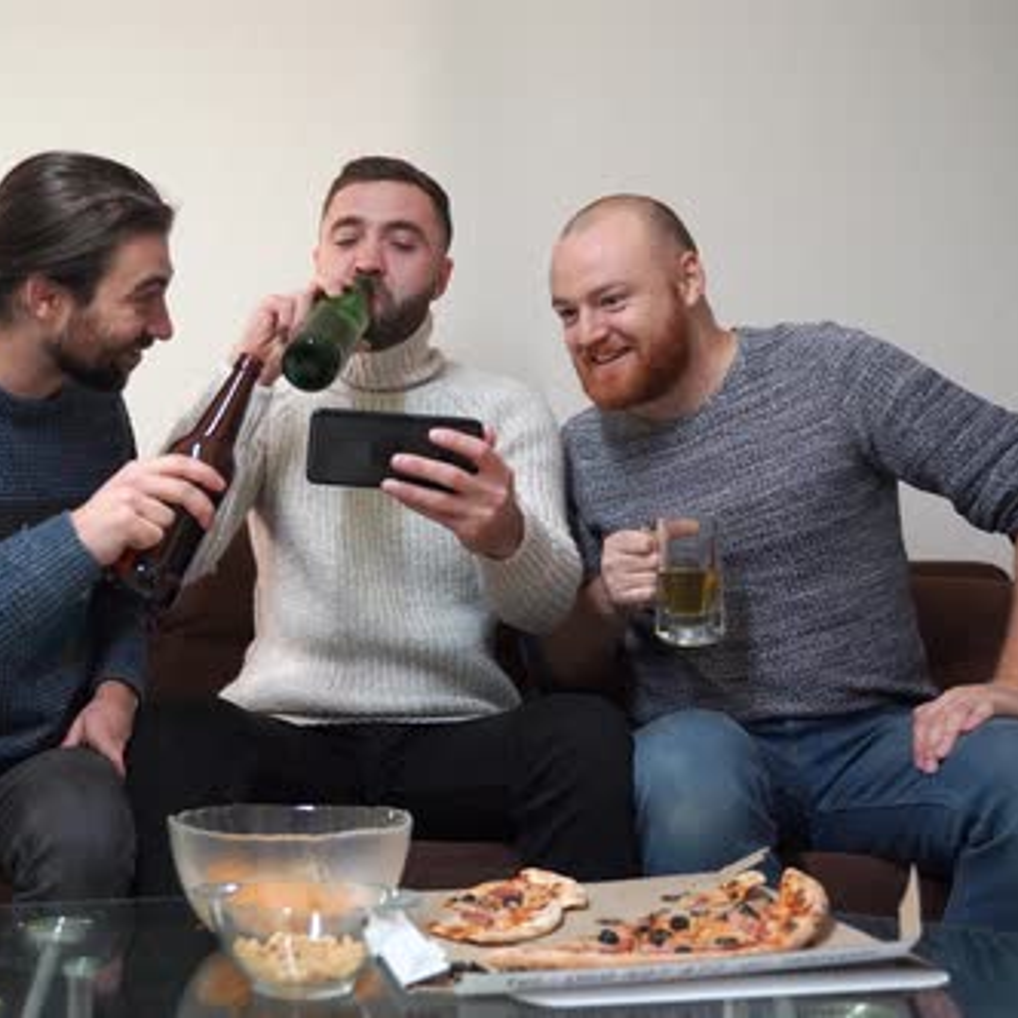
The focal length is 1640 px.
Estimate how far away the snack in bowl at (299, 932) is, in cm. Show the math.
Endpoints: (201, 893), (376, 894)
Actual span ~ 10.2 cm
Apparent span = sqrt((376 - 201)**2 + (894 - 893)**2) = 175 px
Depth = focal length * actual span / apparent span = 1640 * 10.2 / 175 = 95.6 cm
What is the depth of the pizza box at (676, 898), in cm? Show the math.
Endpoints: (430, 942), (923, 915)
Actual span ~ 28.3 cm
Apparent span = sqrt((923 - 430)**2 + (942 - 915)**2) = 494 px
Depth = focal length * actual span / apparent span = 1640 * 28.3 / 494 = 94.0 cm
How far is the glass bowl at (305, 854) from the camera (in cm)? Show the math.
Endpoints: (176, 874), (410, 840)
Actual span ~ 14.5 cm
Apparent span = sqrt((410 - 176)**2 + (874 - 840)**2) = 236 px
Depth = focal length * actual span / apparent span = 1640 * 14.5 / 236 = 100.8 cm
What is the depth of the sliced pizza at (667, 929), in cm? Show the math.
Endpoints: (483, 954), (829, 923)
Actual span ~ 21.0 cm
Apparent span = sqrt((829 - 483)**2 + (954 - 923)**2) = 347 px
Depth = focal length * actual span / apparent span = 1640 * 21.0 / 347 = 99.3 cm
